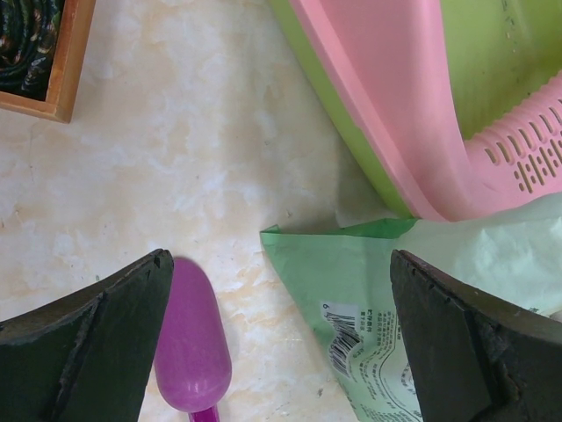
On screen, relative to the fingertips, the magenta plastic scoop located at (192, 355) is lower.
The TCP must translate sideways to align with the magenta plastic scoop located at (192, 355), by 65mm to the left.
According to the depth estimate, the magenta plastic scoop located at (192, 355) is 280mm from the camera.
